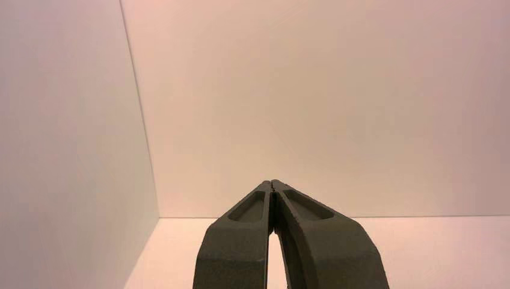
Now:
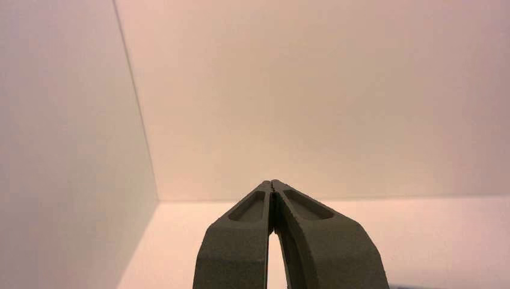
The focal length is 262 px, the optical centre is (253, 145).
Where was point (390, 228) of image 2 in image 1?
[389, 247]
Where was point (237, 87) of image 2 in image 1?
[239, 105]
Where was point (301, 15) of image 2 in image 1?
[301, 39]
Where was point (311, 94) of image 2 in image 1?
[311, 113]
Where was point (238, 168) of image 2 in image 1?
[239, 184]
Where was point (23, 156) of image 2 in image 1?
[33, 170]
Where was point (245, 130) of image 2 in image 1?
[246, 147]
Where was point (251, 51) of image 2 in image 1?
[253, 72]
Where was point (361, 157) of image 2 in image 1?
[359, 175]
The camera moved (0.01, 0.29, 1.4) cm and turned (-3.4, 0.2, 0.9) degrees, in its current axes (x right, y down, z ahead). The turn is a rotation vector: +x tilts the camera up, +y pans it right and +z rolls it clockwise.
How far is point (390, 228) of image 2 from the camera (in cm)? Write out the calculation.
Same point in image 1: (389, 247)
Lens distortion: small
Without the rotation = (389, 247) rotated by (3.4, -0.2, -0.9) degrees = (386, 227)
Parallax in x = 386 - 390 = -4 px, too small to triangulate
Depth ≈ 60.2 cm
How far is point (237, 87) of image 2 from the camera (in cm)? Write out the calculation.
Same point in image 1: (239, 105)
Lens distortion: small
Without the rotation = (239, 105) rotated by (3.4, -0.2, -0.9) degrees = (237, 89)
Parallax in y = 89 - 87 = 2 px, too small to triangulate
Depth ≈ 54.5 cm
